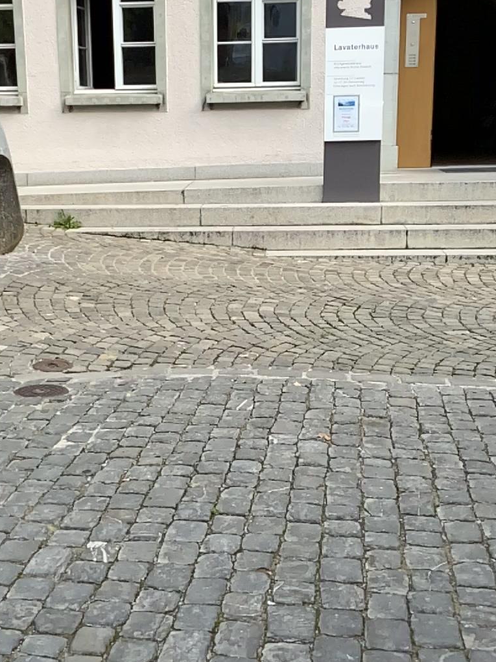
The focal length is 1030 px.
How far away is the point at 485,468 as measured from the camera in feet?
13.0

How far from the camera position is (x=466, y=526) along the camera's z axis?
11.2ft

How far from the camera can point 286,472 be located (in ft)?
12.6

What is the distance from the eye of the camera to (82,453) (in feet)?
13.1

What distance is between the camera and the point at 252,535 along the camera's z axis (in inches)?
128

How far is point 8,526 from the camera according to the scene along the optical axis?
3.27 m

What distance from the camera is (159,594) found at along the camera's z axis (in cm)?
284

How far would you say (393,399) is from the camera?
479 cm
